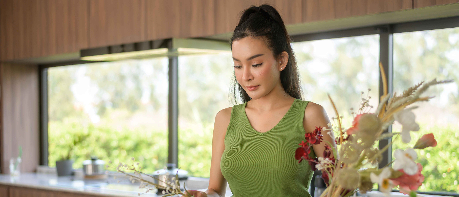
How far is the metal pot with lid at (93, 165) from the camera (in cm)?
323.8
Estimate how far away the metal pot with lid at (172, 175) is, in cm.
260.2
